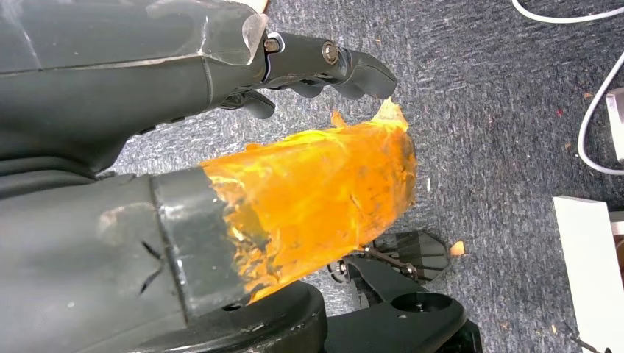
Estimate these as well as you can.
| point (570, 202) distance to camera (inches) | 18 |
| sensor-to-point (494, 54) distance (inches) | 22 |
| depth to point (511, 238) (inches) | 22 |
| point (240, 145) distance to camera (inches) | 31 |
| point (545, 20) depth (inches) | 21 |
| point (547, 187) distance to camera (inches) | 21 |
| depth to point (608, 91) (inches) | 19 |
